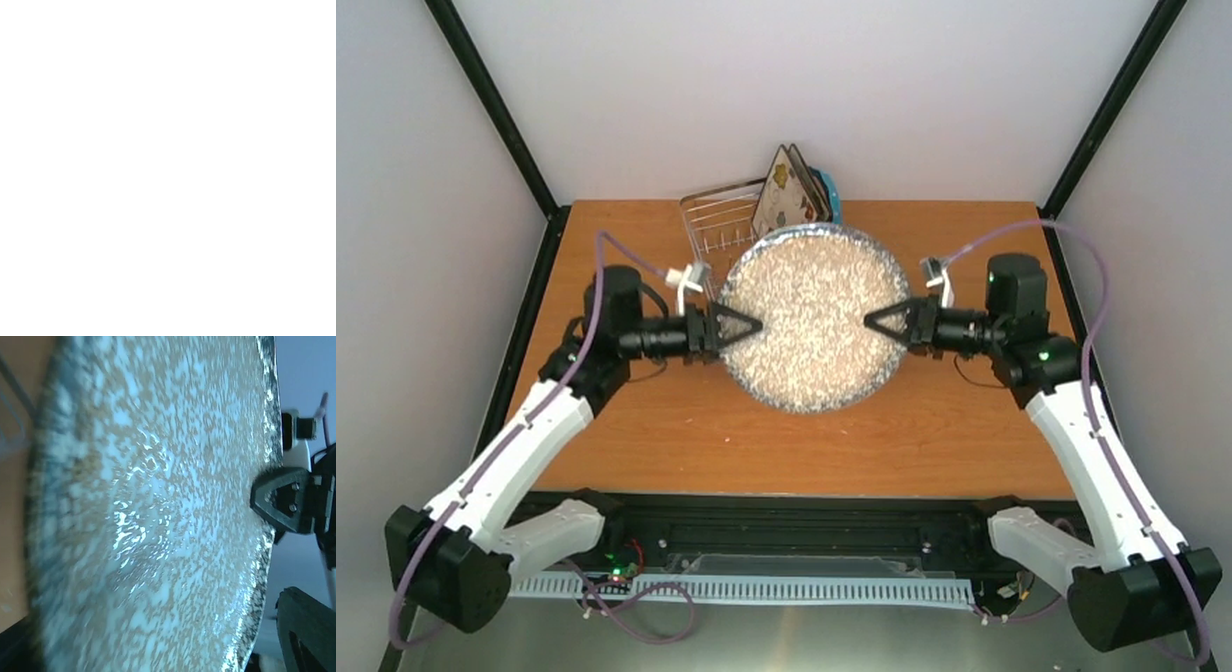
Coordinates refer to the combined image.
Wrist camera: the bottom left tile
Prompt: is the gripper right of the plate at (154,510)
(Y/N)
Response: Y.

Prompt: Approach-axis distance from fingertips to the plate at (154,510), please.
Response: 1.1 inches.

